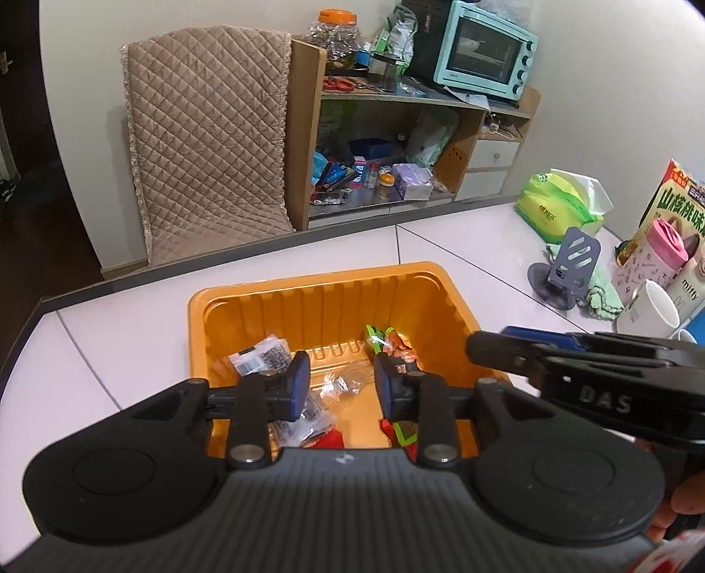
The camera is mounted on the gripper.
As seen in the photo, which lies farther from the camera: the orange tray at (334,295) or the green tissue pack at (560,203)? the green tissue pack
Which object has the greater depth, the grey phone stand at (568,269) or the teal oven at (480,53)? the teal oven
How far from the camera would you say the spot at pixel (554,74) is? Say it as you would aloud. eighty-four centimetres
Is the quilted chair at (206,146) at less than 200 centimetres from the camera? yes
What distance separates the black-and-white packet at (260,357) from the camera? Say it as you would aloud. twenty-four centimetres
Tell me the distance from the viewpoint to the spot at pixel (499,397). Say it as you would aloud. eight centimetres
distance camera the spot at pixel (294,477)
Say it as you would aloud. five centimetres
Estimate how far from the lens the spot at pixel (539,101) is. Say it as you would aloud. ninety-five centimetres
